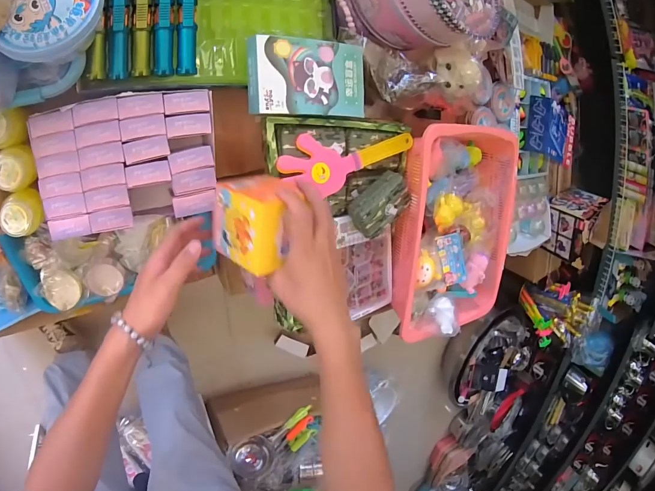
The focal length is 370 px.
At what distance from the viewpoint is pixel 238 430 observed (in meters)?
1.119

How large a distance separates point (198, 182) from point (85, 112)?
0.645ft

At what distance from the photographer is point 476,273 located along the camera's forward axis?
0.780 meters

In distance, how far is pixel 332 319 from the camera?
412mm

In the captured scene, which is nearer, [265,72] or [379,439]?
[379,439]

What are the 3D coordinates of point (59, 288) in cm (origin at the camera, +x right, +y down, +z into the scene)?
(-55.3, 8.6, 62.2)

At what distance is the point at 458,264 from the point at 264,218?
1.667 feet

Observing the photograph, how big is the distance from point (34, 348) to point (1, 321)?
25.4 cm

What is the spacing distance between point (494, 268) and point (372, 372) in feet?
2.614

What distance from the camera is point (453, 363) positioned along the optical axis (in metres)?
1.805

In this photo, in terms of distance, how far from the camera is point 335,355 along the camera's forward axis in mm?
405

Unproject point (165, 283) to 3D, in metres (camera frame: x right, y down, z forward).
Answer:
(-0.174, 0.041, 0.372)

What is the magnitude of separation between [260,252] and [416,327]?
0.469 m

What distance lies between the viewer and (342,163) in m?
0.595

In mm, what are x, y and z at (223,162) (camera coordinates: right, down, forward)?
(-174, -145, 610)

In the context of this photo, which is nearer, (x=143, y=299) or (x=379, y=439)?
(x=143, y=299)

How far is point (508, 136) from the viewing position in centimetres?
70.8

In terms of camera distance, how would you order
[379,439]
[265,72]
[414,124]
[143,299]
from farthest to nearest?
[414,124] > [265,72] > [379,439] > [143,299]

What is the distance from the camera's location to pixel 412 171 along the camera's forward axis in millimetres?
674

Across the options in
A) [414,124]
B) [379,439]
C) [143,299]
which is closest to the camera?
[143,299]

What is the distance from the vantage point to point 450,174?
2.386 feet

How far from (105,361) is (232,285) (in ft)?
1.769
